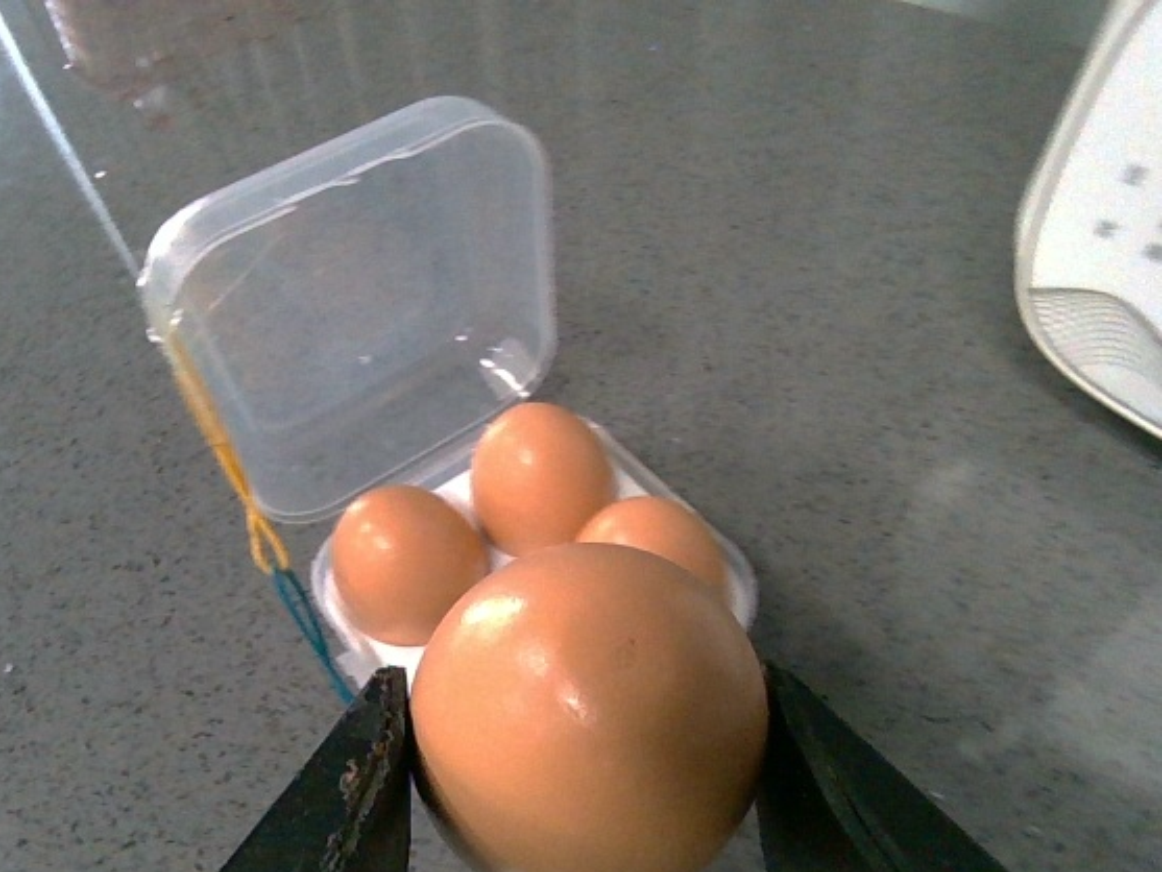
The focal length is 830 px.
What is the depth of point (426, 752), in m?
0.089
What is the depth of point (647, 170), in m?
0.434
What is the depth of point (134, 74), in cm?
63.0
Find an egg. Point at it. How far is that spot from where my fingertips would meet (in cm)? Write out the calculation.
Where the fingertips would meet: pixel (561, 697), depth ≈ 10.0 cm
Egg: pixel (589, 699), depth ≈ 8.2 cm
Ahead = object depth − fingertip depth = 8.2 − 10.0 = -1.8 cm
Right of the fingertips ≈ 0.1 cm
Down from the fingertips ≈ -0.4 cm
Total distance = √(ahead² + right² + down²) = √((-1.8)² + 0.1² + (-0.4)²) = 1.8 cm
